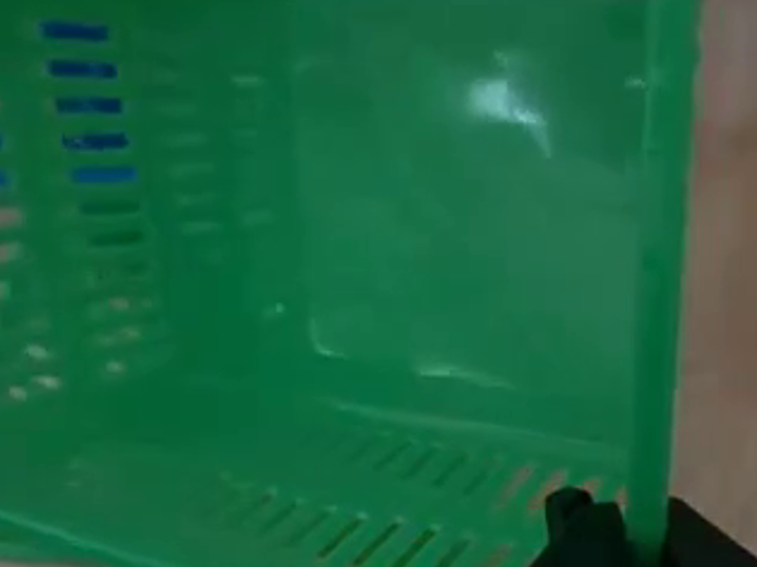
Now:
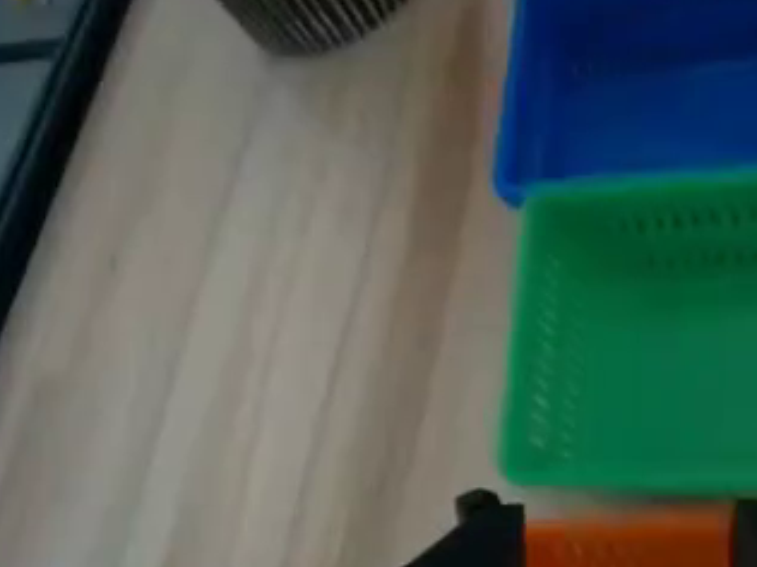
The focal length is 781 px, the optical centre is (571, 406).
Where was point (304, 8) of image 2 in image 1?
out of view
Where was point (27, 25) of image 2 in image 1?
out of view
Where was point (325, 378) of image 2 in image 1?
out of view
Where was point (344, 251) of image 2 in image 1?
out of view
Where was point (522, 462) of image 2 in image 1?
out of view
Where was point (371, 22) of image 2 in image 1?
out of view
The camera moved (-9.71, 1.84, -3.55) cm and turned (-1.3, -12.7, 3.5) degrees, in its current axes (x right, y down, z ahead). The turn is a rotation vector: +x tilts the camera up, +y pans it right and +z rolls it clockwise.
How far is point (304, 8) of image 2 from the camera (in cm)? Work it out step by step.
In image 1: out of view, so can't triangulate
Depth ≈ 44.8 cm
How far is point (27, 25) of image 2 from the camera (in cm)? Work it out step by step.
In image 1: out of view, so can't triangulate
Depth ≈ 240.8 cm
